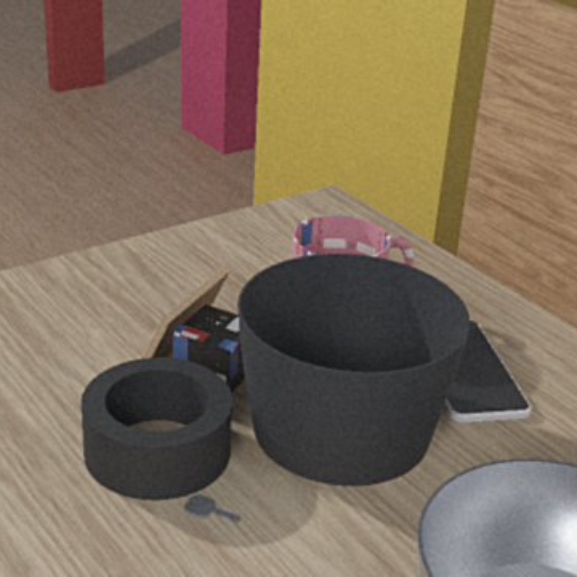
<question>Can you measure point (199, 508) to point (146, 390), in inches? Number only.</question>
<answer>5</answer>
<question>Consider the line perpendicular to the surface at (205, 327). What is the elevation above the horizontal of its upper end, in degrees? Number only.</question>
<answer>90</answer>
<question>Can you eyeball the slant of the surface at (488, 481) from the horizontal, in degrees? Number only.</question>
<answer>81</answer>
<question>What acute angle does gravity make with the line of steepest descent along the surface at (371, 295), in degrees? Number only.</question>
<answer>8</answer>
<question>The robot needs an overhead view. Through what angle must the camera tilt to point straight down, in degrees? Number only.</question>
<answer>60</answer>
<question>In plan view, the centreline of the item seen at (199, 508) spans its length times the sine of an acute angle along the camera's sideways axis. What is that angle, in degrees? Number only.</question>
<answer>68</answer>
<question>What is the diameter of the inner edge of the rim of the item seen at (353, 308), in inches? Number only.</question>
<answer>6</answer>
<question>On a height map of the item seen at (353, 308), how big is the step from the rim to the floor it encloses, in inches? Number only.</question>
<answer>4</answer>
